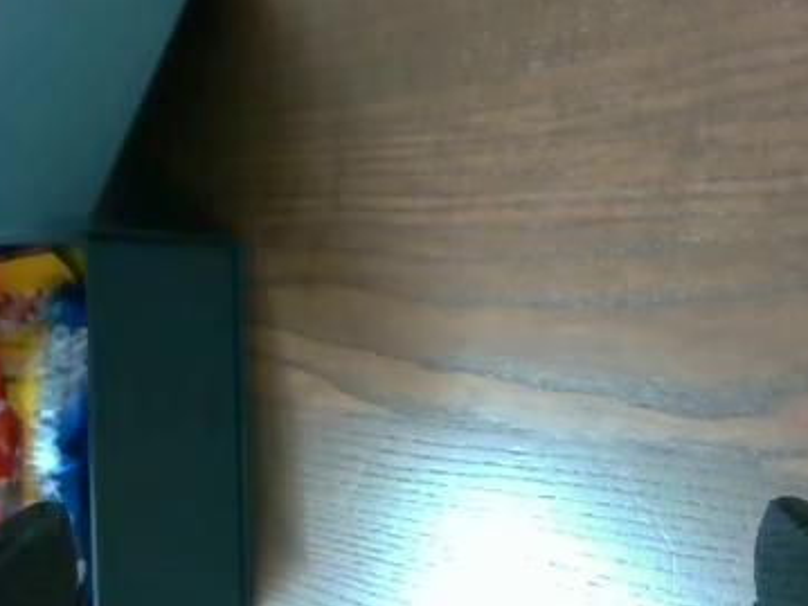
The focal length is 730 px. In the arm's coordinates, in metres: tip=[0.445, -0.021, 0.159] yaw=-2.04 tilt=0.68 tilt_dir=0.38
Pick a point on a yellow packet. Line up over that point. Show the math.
Yellow packet: pixel (23, 280)
Where the gripper would land: (672, 397)
Offset right in the image ≈ -0.283 m
Offset up in the image ≈ 0.038 m
Image right, in the arm's axes = (cos(yaw), sin(yaw)) = (cos(-2.04), sin(-2.04)) = (-0.452, -0.892)
Image up, in the arm's axes = (-sin(yaw), cos(yaw)) = (0.892, -0.452)
Move = offset right · image right + offset up · image up = -0.283 · (-0.452, -0.892) + 0.038 · (0.892, -0.452) = (0.162, 0.235) m
New position = tip + move = (0.445, -0.021) + (0.162, 0.235) = (0.607, 0.214) m
Distance to move = √(0.162² + 0.235²) = 0.285 m
Lined up before the move (within 0.02 m)? 0.285 ≥ 0.02, so no
